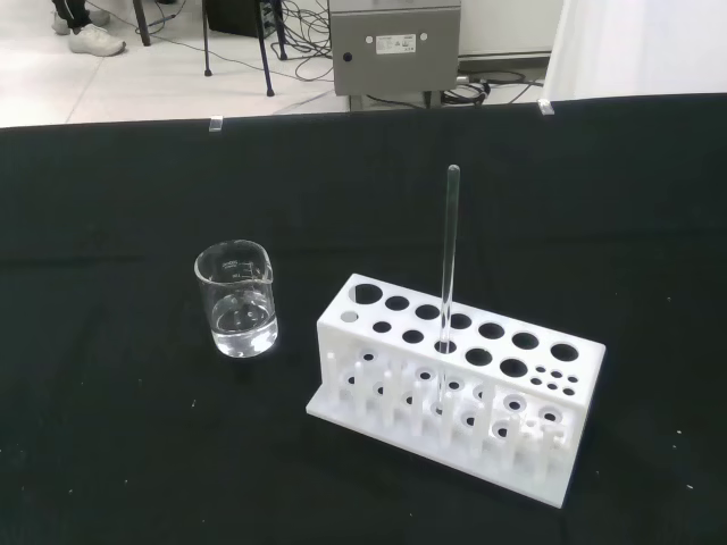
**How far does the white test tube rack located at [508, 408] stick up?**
I'd say 90 millimetres.

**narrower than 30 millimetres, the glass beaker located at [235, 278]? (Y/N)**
N

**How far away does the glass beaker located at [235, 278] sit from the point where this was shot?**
Roughly 688 millimetres from the viewpoint.

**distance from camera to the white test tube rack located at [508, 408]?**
It's 565 millimetres away.

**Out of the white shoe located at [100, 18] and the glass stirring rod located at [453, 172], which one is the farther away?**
The white shoe is further.

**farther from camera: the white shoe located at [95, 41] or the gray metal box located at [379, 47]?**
Farther: the white shoe

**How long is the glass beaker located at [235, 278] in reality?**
It's 114 millimetres long.

